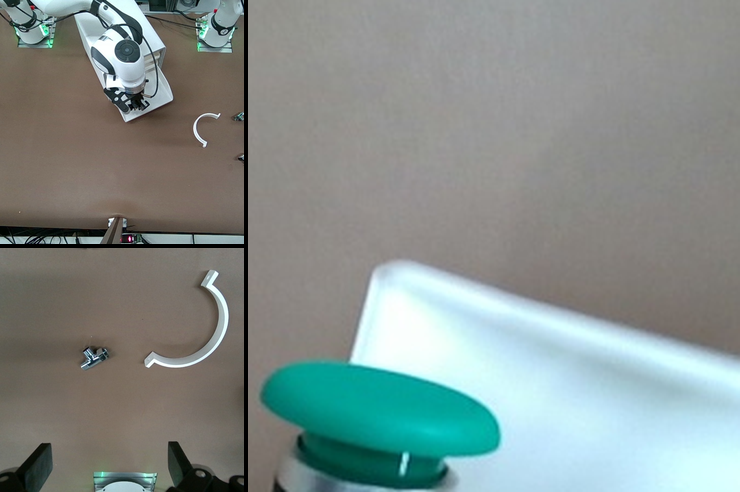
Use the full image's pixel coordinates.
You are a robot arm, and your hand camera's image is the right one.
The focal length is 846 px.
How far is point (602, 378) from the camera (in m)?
0.293
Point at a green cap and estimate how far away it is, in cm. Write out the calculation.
Position in the image: (377, 404)
Edges: (268, 408), (494, 446)
Size in the image = sqrt((494 - 268)^2 + (446 - 408)^2) = 229 px
Physical size ≈ 3.8 cm
Distance = focal length * physical size / size in the image = 846 * 3.8 / 229 = 14.0 cm
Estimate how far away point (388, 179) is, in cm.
31.9
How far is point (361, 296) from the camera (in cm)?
32.9
